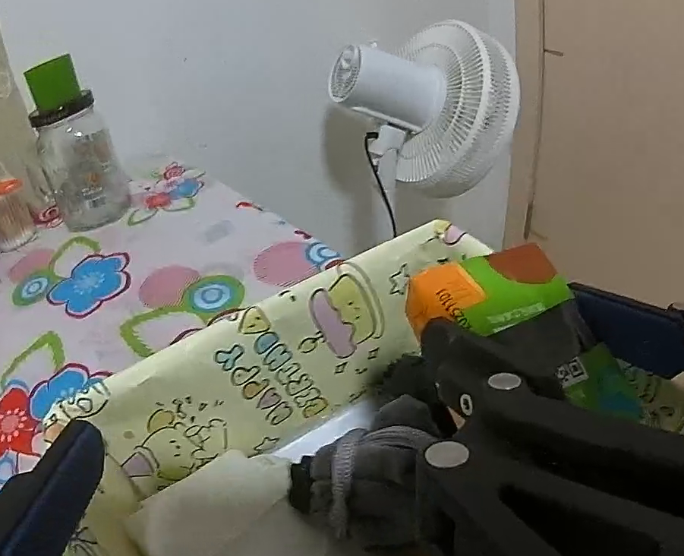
* **farther one between the spot at [255, 521] and the spot at [619, 282]:** The spot at [619, 282].
* **the spot at [290, 96] distance to camera:** 712 millimeters.
* **the spot at [558, 155]/the spot at [413, 549] farther from lens:** The spot at [558, 155].
